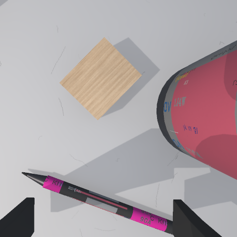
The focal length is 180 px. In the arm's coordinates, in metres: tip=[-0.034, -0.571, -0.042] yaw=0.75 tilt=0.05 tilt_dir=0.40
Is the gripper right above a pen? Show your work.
Pen: pixel (102, 202)
Where the gripper would land: (103, 207)
Error right in the picture ≈ -0.001 m
Error up in the picture ≈ 0.004 m
Picture right, in the arm's axes = (cos(yaw), sin(yaw)) = (cos(0.75), sin(0.75)) = (0.732, 0.682)
Picture up, in the arm's axes = (-sin(yaw), cos(yaw)) = (-0.682, 0.732)
Move = error right × picture right + error up × picture up = -0.001 × (0.732, 0.682) + 0.004 × (-0.682, 0.732) = (-0.003, 0.002) m
Goal = tip + move = (-0.034, -0.571) + (-0.003, 0.002) = (-0.037, -0.569) m
Length of the move = √((-0.003)² + 0.002²) = 0.004 m
Lined up (within 0.02 m)? 0.004 < 0.02, so yes
